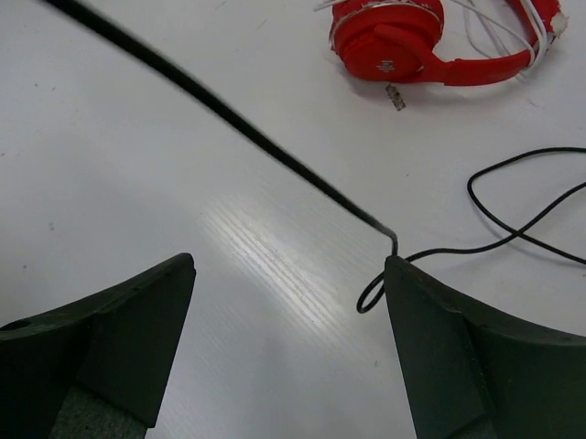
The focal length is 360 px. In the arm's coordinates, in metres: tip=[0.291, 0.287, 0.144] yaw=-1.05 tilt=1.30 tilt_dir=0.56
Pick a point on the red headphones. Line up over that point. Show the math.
Red headphones: at (403, 36)
Going straight down, the gripper lands at: (319, 314)
Gap right in the picture ~ 0.074 m
Gap up in the picture ~ 0.194 m
Picture right, in the arm's axes = (cos(yaw), sin(yaw)) = (cos(-1.05), sin(-1.05)) = (0.498, -0.867)
Picture up, in the arm's axes = (-sin(yaw), cos(yaw)) = (0.867, 0.498)
Move = gap right * picture right + gap up * picture up = 0.074 * (0.498, -0.867) + 0.194 * (0.867, 0.498) = (0.205, 0.032) m
Target = tip + move = (0.291, 0.287) + (0.205, 0.032) = (0.496, 0.319) m
Distance to move = sqrt(0.205**2 + 0.032**2) = 0.207 m
Already lined up (within 0.02 m)? 0.207 >= 0.02, so no
